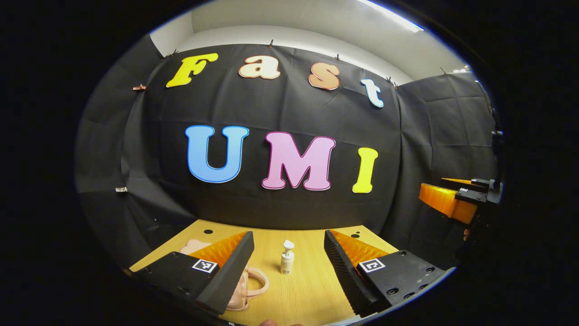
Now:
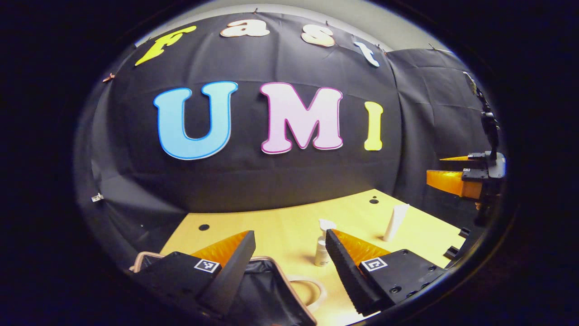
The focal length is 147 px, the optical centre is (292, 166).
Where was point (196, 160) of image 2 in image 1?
[212, 183]
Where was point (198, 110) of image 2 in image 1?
[219, 146]
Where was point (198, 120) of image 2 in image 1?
[218, 154]
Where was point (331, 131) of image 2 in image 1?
[320, 175]
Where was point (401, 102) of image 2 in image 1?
[403, 144]
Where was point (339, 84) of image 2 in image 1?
[336, 131]
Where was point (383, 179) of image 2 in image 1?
[369, 218]
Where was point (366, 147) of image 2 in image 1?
[354, 190]
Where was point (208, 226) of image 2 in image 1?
[211, 231]
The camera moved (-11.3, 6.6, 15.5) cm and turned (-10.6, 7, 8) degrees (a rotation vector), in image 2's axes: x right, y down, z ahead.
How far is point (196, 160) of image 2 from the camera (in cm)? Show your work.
Match in image 1: (212, 183)
Lens distortion: too large to triangulate
Depth ≈ 46.9 cm
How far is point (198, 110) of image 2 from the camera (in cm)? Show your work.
Match in image 1: (219, 146)
Lens distortion: too large to triangulate
Depth ≈ 40.5 cm
